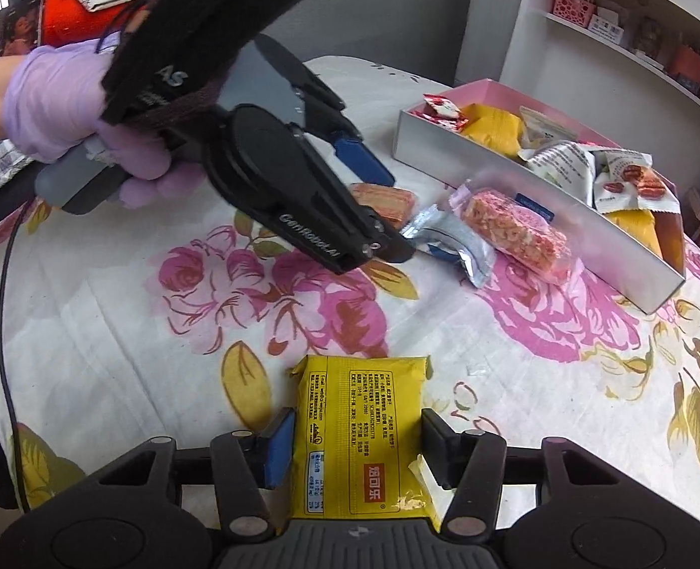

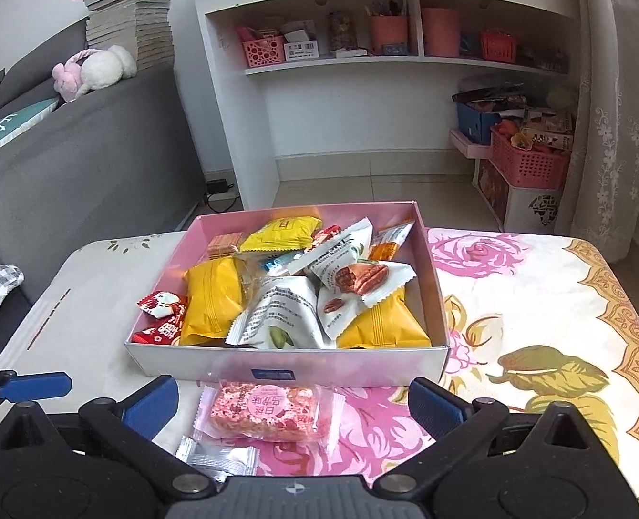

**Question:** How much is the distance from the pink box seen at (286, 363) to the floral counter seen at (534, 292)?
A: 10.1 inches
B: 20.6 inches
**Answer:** A

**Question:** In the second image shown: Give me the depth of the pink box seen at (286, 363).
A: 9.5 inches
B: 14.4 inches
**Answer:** A

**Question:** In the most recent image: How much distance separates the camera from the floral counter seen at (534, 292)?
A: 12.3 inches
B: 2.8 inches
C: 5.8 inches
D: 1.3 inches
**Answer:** A

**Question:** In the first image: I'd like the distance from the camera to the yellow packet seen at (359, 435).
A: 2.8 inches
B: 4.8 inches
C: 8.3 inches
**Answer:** B

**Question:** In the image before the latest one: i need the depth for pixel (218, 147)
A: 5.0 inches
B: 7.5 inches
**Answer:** A

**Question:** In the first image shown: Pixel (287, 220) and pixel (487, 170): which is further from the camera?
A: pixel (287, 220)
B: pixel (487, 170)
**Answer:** B

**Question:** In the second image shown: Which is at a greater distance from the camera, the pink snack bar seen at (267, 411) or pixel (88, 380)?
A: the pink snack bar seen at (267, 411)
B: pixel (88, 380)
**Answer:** B

